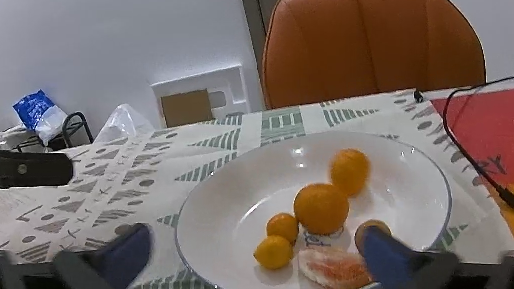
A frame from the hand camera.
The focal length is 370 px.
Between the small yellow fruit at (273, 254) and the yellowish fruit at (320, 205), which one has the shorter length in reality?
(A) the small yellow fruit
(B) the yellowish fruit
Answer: A
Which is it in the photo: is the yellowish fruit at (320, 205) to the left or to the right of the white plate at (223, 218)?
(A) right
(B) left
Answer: A
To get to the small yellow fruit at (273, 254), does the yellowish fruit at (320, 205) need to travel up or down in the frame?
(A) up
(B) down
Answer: B
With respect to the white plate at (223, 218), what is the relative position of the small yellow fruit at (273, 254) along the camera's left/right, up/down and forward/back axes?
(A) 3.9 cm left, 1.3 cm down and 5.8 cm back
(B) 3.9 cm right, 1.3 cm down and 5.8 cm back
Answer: B
